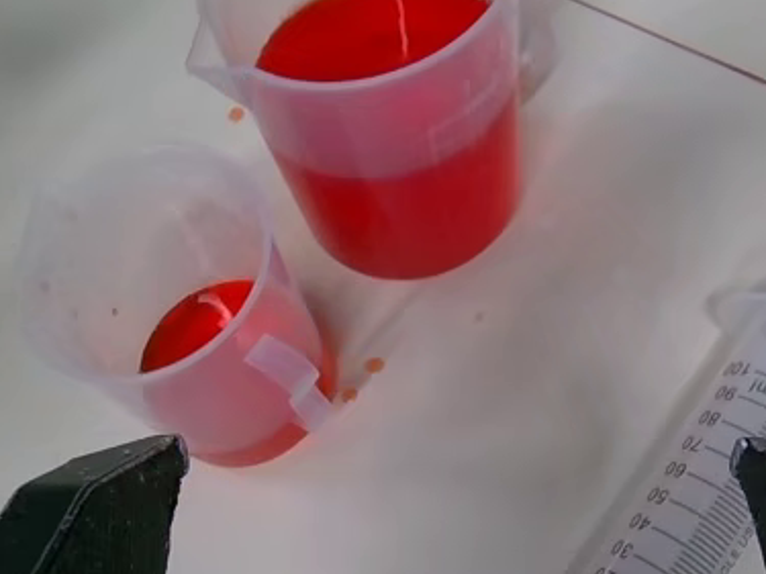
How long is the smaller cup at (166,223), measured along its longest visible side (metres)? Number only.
0.103

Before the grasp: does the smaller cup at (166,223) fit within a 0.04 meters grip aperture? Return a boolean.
False

